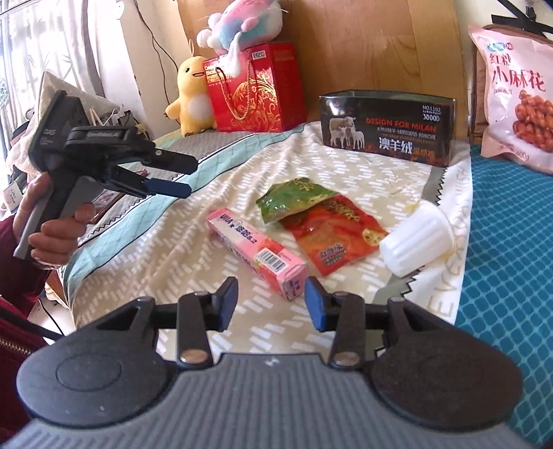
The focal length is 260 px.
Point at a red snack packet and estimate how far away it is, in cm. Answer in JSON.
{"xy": [335, 232], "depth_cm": 19.4}
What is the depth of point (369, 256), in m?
0.179
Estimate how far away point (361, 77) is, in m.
0.435
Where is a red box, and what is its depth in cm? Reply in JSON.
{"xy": [273, 83], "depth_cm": 45.3}
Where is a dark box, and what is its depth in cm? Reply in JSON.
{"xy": [411, 126], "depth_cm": 27.4}
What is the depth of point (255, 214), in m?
0.257
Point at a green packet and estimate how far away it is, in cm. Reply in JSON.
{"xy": [292, 197], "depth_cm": 24.6}
